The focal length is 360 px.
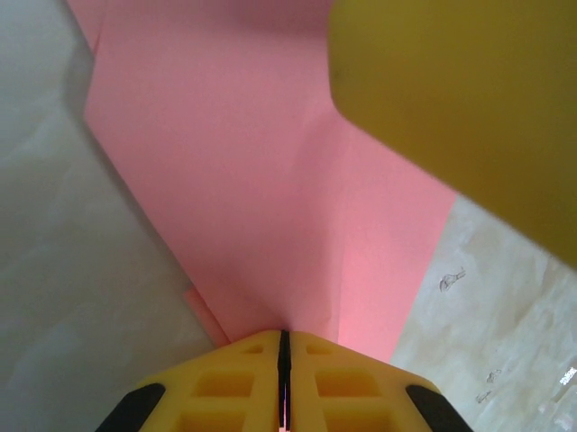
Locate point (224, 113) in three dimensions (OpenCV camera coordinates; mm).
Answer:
(-12, -22, 73)

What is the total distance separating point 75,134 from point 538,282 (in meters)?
0.192

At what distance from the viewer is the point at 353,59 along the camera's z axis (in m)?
0.045

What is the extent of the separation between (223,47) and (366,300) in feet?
0.261

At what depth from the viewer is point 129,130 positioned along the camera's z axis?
0.215ft

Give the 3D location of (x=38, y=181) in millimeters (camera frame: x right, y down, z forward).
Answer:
(-42, -7, 61)

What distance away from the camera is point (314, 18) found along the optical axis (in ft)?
0.256

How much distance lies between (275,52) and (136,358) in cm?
7.3

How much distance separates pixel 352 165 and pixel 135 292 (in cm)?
6.1

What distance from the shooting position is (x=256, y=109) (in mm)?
76

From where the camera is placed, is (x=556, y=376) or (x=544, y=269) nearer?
(x=544, y=269)

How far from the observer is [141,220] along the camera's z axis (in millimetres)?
71

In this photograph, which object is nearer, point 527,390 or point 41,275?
point 41,275

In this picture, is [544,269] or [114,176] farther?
[544,269]

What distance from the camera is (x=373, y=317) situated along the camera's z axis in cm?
11.2

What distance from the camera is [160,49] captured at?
0.212 ft

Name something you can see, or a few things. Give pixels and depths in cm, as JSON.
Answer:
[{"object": "paper", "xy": [261, 180], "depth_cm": 8.1}]

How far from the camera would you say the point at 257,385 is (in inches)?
2.52
